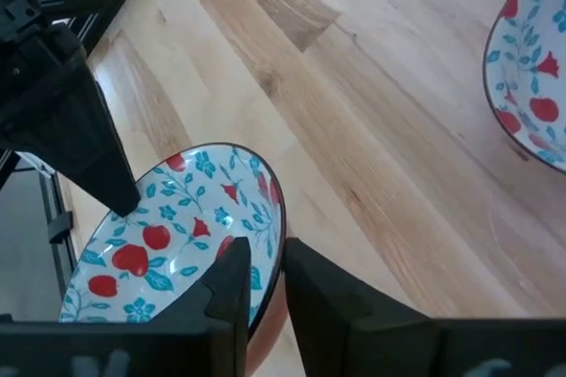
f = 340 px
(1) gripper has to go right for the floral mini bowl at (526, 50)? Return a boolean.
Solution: True
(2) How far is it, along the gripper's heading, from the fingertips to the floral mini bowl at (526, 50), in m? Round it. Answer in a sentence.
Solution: Only counting the approach direction, the floral mini bowl at (526, 50) is forward of the fingertip plane by 0.08 m.
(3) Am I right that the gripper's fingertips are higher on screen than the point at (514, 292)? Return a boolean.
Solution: True.
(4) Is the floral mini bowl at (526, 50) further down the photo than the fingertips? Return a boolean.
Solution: False.
